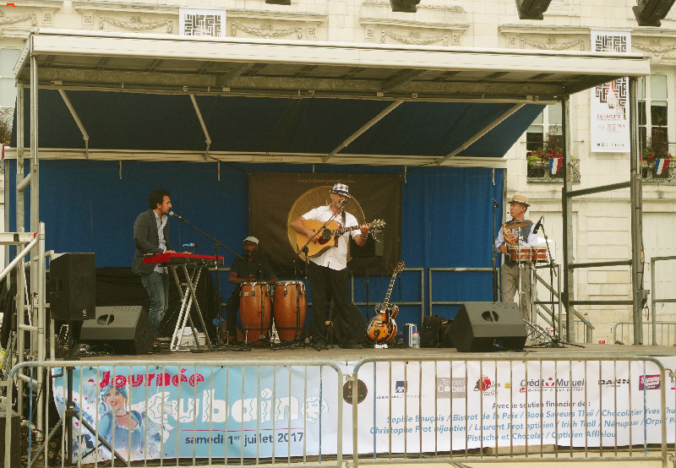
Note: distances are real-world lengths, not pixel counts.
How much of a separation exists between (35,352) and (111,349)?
1.33m

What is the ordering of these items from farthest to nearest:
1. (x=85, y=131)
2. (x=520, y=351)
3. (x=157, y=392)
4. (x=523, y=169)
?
(x=523, y=169), (x=85, y=131), (x=520, y=351), (x=157, y=392)

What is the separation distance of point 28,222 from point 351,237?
5.19 m

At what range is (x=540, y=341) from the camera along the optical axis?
10875 millimetres

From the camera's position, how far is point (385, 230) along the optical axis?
12.9 metres

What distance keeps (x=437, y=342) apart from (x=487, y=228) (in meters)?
3.02

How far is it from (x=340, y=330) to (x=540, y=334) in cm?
251

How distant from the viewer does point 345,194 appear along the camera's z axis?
1057 centimetres

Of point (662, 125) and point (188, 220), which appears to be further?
point (662, 125)

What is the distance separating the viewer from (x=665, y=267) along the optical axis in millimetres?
22047

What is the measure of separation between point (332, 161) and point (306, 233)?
8.52ft

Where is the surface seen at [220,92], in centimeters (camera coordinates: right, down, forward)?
(-133, -161, 980)

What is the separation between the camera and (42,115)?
11.0 metres

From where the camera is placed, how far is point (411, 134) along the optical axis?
12297mm

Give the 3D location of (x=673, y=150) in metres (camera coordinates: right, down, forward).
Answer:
(8.76, -2.18, 22.53)

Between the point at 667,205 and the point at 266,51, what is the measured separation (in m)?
16.7

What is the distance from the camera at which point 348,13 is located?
21.5 metres

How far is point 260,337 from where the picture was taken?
11.2m

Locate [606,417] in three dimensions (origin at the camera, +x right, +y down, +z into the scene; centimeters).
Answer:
(249, 171, 801)

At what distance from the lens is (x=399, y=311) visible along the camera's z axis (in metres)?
12.9

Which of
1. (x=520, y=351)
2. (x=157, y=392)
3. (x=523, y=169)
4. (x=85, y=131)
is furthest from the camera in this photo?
(x=523, y=169)

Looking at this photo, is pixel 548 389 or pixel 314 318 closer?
pixel 548 389
